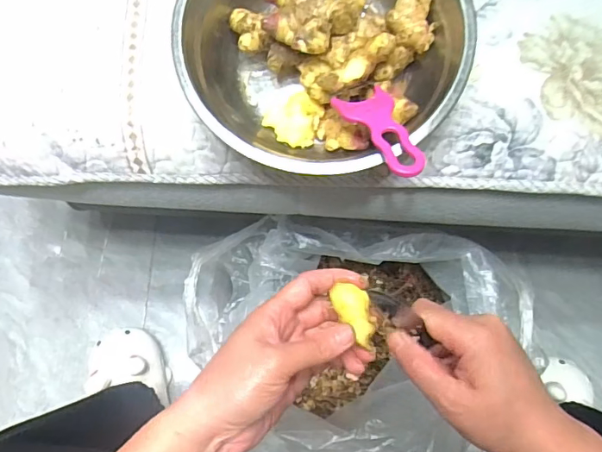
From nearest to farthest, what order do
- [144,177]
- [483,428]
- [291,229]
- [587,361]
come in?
[483,428] < [144,177] < [291,229] < [587,361]

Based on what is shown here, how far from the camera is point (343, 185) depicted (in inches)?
17.38

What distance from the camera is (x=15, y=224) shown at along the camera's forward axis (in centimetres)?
82.4

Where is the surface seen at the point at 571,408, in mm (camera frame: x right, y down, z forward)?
(346, 234, 618)

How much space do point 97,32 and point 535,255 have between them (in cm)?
70.3

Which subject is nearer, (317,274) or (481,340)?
(481,340)

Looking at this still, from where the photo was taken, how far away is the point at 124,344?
71.7 cm

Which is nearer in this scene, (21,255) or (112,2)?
(112,2)

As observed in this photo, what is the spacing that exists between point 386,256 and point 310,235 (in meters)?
0.106

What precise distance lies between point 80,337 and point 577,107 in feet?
2.458

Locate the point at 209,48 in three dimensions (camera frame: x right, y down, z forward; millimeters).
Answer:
(-76, -147, 399)

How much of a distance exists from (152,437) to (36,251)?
641 mm

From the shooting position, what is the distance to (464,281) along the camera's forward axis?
579 mm

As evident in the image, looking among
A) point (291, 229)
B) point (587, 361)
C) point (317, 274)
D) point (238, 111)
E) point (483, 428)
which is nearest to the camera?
point (483, 428)

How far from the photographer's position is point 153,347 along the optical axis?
0.717 m

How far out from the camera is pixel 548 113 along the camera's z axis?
0.408 metres

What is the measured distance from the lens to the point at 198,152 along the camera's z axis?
1.390 feet

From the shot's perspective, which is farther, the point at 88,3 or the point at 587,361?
the point at 587,361

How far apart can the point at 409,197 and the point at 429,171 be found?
43 millimetres

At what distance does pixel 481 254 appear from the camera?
1.911 ft

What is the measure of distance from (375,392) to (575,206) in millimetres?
365

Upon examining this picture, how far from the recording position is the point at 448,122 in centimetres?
41.1

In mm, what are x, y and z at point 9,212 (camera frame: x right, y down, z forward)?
(-501, -23, 831)
